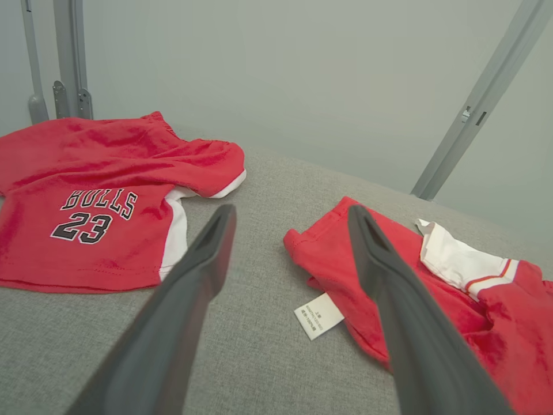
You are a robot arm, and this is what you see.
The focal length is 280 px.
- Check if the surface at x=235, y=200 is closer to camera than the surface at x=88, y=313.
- No
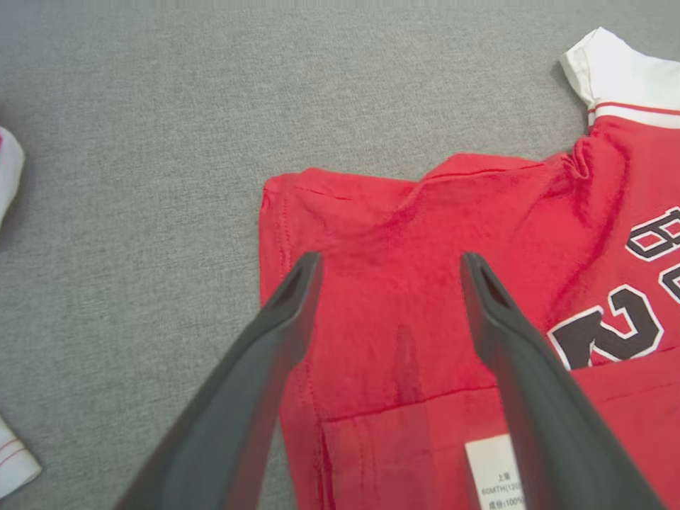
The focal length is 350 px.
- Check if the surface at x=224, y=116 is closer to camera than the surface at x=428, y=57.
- Yes
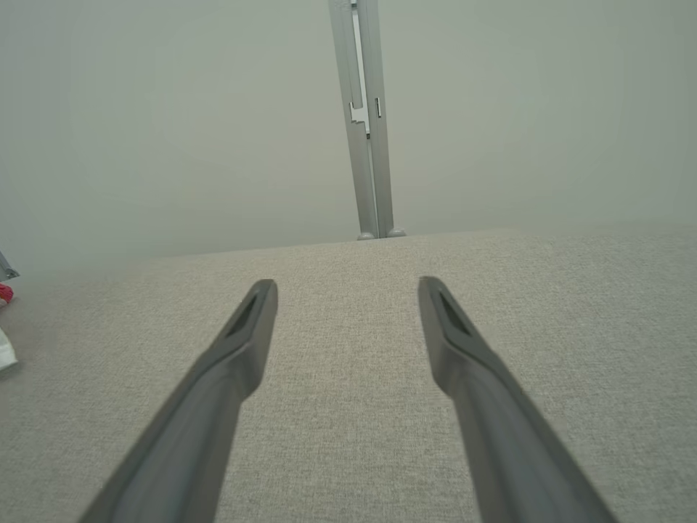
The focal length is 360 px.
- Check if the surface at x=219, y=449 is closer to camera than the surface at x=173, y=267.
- Yes
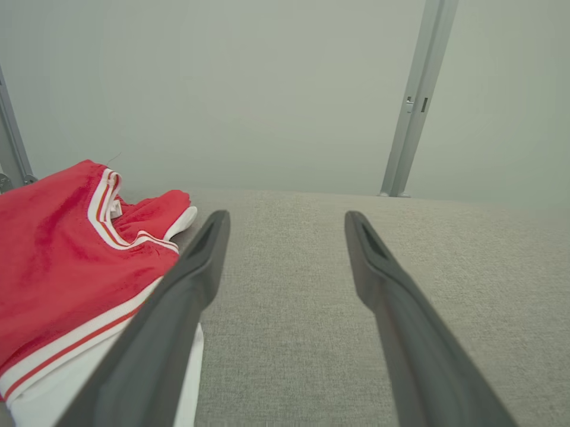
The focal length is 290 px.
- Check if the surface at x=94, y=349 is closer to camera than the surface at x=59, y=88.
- Yes
